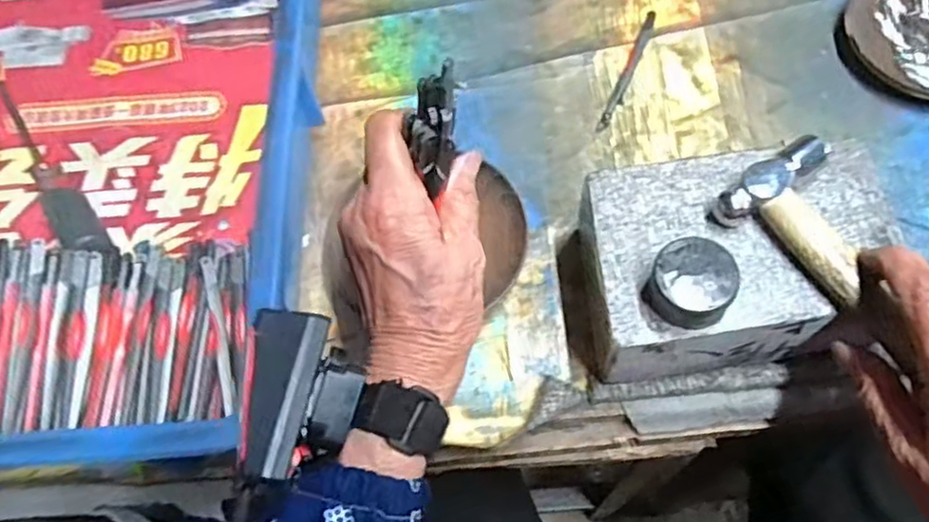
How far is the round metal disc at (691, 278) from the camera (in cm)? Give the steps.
Opposite edges: (642, 287), (740, 286)
Real size parallel to the image plane ≈ 4.5 cm
Size in the image = √((740 - 642)² + (287 - 286)²) = 98 px
Focal length ≈ 690 px
Distance = focal length × real size / size in the image = 690 × 4.5 / 98 = 31.7 cm
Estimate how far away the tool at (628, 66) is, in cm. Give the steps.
Opposite edges: (655, 12), (601, 132)
Real size parallel to the image plane ≈ 8.6 cm
Size in the image = √((655 - 601)² + (132 - 12)²) = 132 px
Distance = focal length × real size / size in the image = 690 × 8.6 / 132 = 45.0 cm
